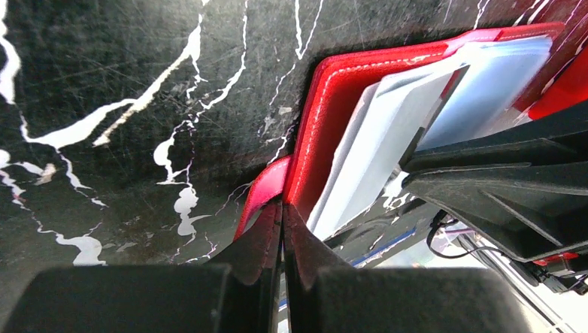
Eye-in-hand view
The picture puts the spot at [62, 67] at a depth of 0.061 metres.
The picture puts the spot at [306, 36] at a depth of 0.089 metres.
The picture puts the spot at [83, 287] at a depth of 0.031 metres.
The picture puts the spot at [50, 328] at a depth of 0.029 metres.
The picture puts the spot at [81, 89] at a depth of 0.065 metres.
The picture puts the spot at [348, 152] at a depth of 0.133 metres.
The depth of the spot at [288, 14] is 0.081 metres.
